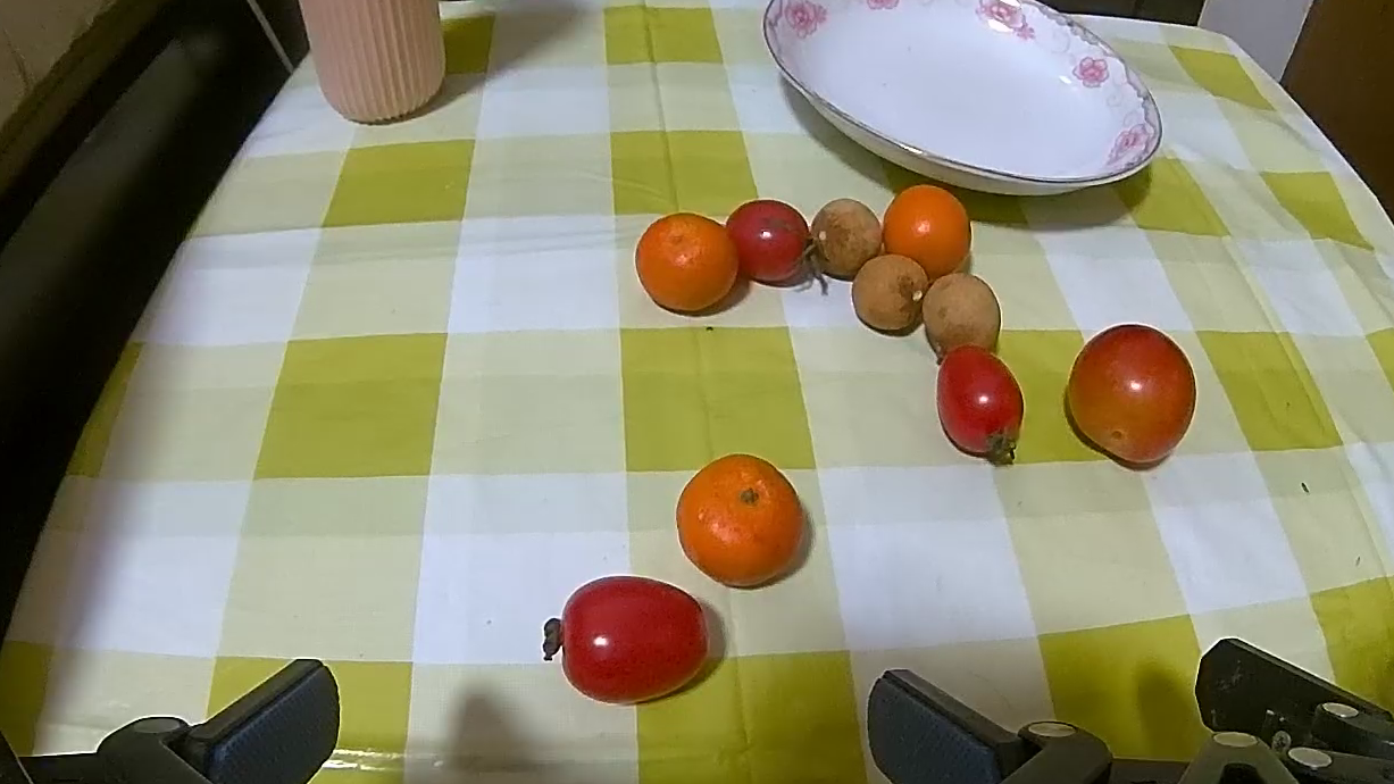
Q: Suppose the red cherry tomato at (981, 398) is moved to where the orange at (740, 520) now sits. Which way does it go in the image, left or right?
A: left
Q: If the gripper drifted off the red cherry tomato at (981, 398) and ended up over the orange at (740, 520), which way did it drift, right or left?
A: left
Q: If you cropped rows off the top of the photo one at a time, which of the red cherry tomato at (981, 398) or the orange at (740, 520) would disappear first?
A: the red cherry tomato
